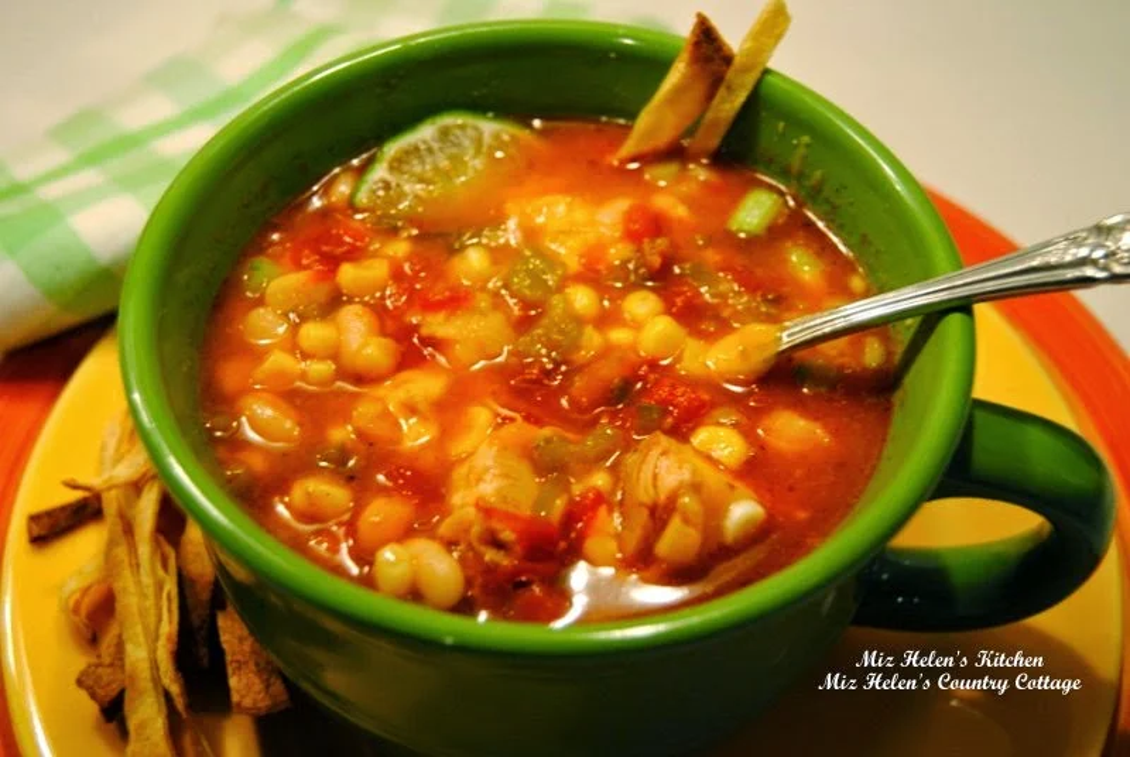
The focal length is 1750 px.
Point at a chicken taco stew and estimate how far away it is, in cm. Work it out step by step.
Location: (541, 374)
Endpoints: (208, 358), (886, 397)
Size in the image = √((886 - 208)² + (397 - 358)²) = 679 px
Actual size ≈ 10.7 cm
Distance from the camera = focal length × actual size / size in the image = 1750 × 10.7 / 679 = 27.6 cm
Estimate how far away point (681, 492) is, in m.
0.25
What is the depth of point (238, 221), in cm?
28.4
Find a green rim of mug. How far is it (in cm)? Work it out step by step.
Location: (465, 629)
Endpoints: (126, 339), (952, 438)
Size in the image = √((952 - 126)² + (438 - 339)²) = 832 px
Actual size ≈ 10.9 cm
Distance from the camera = focal length × actual size / size in the image = 1750 × 10.9 / 832 = 22.9 cm
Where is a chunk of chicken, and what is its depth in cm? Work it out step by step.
Location: (677, 503)
Endpoints: (620, 468), (742, 543)
Size in the image = √((742 - 620)² + (543 - 468)²) = 143 px
Actual size ≈ 2.0 cm
Distance from the camera = focal length × actual size / size in the image = 1750 × 2.0 / 143 = 24.5 cm
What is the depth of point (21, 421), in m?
0.32
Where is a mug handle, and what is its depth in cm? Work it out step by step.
Location: (1010, 561)
Endpoints: (875, 626), (1089, 445)
Size in the image = √((1089 - 875)² + (626 - 445)²) = 280 px
Actual size ≈ 4.0 cm
Distance from the camera = focal length × actual size / size in the image = 1750 × 4.0 / 280 = 25.0 cm
